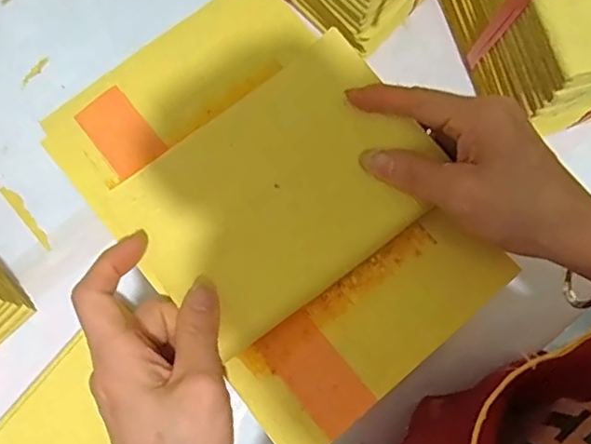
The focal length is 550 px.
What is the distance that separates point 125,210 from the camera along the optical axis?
29.8 centimetres

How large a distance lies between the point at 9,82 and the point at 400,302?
0.410 m

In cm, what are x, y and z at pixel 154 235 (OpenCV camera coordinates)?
(-7.5, 0.7, 29.5)

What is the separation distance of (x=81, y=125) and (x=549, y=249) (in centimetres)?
25.8

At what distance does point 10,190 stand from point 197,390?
332 mm

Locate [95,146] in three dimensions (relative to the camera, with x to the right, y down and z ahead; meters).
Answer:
(-0.114, -0.043, 0.314)

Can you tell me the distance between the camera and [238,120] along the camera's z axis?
308 mm

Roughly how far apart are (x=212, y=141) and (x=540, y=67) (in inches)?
9.51

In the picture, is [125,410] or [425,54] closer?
[125,410]

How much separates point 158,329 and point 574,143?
415 millimetres

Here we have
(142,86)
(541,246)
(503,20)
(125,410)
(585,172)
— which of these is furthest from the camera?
(585,172)

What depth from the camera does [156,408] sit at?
22.9cm

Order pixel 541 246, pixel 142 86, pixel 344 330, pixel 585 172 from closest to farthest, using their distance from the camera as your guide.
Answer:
pixel 541 246
pixel 344 330
pixel 142 86
pixel 585 172

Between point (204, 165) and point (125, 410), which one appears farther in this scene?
point (204, 165)

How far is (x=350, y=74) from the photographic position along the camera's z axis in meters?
0.299

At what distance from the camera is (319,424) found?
28.1cm

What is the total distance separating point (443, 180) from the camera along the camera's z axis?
0.874ft

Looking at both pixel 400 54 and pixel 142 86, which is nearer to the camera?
pixel 142 86

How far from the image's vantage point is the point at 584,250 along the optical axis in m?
0.255

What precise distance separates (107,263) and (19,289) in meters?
0.250

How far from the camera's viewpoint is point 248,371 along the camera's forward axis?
0.286 meters

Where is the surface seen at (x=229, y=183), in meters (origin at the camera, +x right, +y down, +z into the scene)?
(-0.037, -0.021, 0.307)

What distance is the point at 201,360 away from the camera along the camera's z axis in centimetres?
24.3
